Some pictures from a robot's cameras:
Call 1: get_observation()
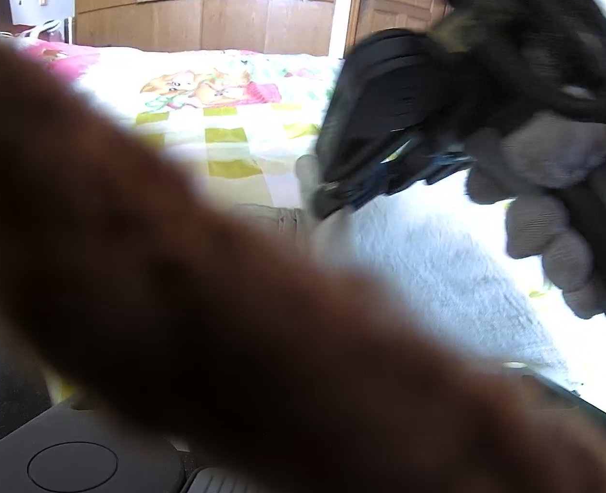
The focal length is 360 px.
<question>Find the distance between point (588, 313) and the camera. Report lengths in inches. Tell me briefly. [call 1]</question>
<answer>Approximately 3.9 inches.</answer>
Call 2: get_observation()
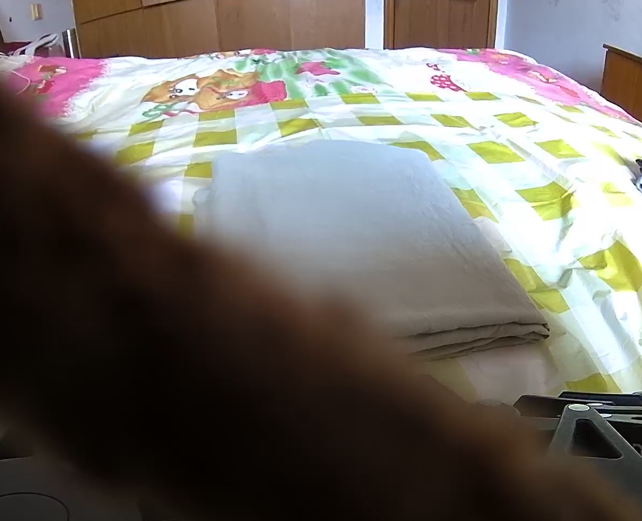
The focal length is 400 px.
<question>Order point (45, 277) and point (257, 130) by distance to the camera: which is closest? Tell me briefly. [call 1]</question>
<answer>Going with point (45, 277).</answer>
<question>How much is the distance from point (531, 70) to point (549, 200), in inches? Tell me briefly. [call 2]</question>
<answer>About 34.0 inches, straight-line.</answer>
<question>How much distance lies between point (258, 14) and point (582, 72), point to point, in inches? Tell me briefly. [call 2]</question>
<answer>Roughly 75.4 inches.</answer>
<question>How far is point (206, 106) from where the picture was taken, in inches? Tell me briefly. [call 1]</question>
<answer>Estimated at 22.3 inches.</answer>
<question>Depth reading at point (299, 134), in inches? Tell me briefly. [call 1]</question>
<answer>It's about 18.4 inches away.</answer>
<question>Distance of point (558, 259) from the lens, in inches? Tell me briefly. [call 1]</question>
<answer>That's 3.8 inches.</answer>
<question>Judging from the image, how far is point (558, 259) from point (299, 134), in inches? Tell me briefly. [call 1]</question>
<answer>Estimated: 16.2 inches.</answer>
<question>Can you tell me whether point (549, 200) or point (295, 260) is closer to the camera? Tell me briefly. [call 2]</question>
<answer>Point (295, 260) is the nearer one.</answer>
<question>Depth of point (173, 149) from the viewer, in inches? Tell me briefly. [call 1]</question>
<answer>I'd say 16.0 inches.</answer>
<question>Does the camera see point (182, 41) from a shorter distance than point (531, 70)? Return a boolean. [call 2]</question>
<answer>false</answer>
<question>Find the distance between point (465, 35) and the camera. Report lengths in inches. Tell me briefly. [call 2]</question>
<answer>102.8 inches, roughly.</answer>
